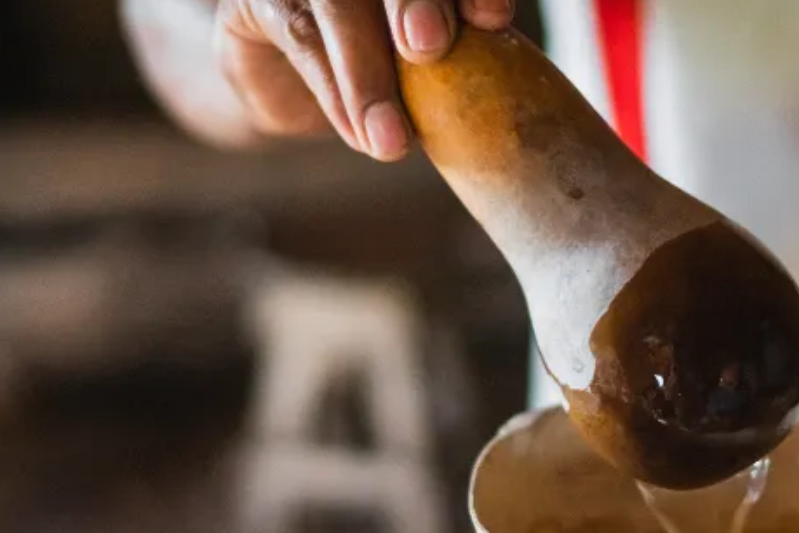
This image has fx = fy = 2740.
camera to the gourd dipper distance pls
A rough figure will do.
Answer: ~864 millimetres
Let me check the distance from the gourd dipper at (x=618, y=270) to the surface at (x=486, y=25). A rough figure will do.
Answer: ~101 millimetres
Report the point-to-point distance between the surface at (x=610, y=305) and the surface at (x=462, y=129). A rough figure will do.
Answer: ~81 millimetres
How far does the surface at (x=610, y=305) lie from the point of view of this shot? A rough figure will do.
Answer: ~866 millimetres
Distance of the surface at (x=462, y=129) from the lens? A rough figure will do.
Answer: ~893 millimetres
